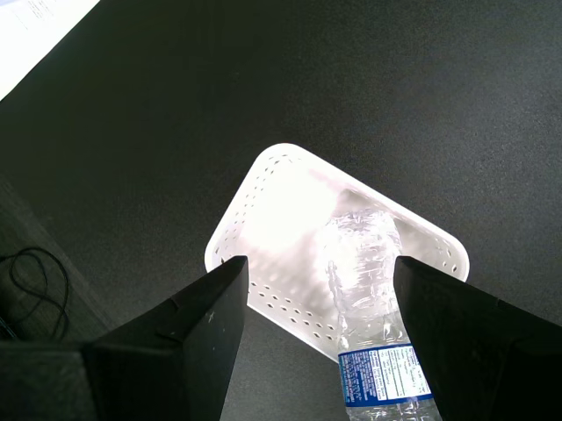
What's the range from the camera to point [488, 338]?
0.063 metres.

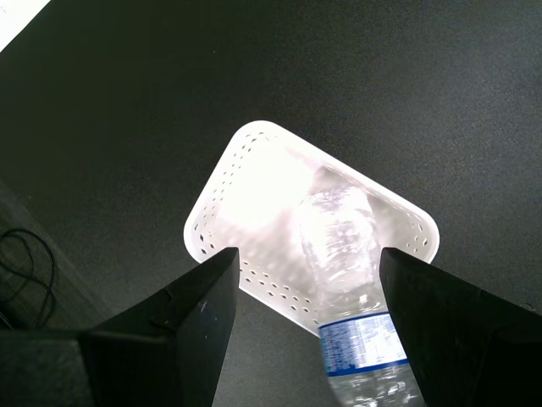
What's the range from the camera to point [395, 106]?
0.314 metres.

